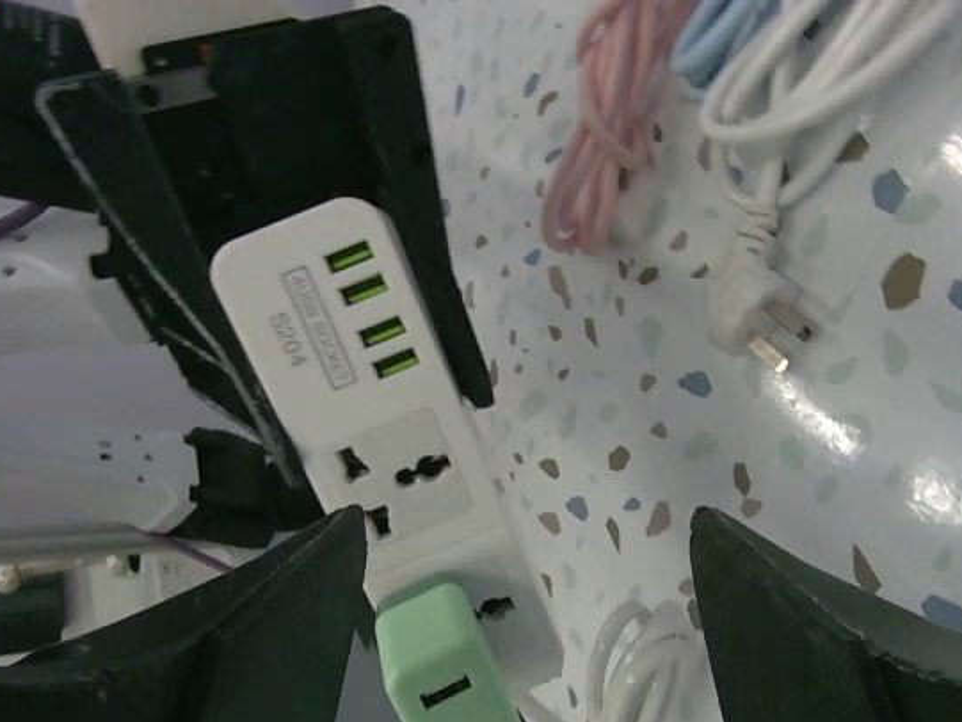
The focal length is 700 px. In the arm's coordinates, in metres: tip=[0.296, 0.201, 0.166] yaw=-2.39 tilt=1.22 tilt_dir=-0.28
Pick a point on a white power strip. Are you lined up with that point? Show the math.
White power strip: pixel (319, 294)
Spot straight below the gripper: (898, 504)
Error right in the picture: about -0.061 m
Error up in the picture: about 0.059 m
Picture right, in the arm's axes = (cos(yaw), sin(yaw)) = (cos(-2.39), sin(-2.39)) = (-0.731, -0.683)
Picture up, in the arm's axes = (-sin(yaw), cos(yaw)) = (0.683, -0.731)
Move = error right * picture right + error up * picture up = -0.061 * (-0.731, -0.683) + 0.059 * (0.683, -0.731) = (0.085, -0.001) m
Target = tip + move = (0.296, 0.201) + (0.085, -0.001) = (0.381, 0.200) m
Length of the move = sqrt(0.085^2 + (-0.001)^2) = 0.085 m
Lined up (within 0.02 m)? 0.085 >= 0.02, so no
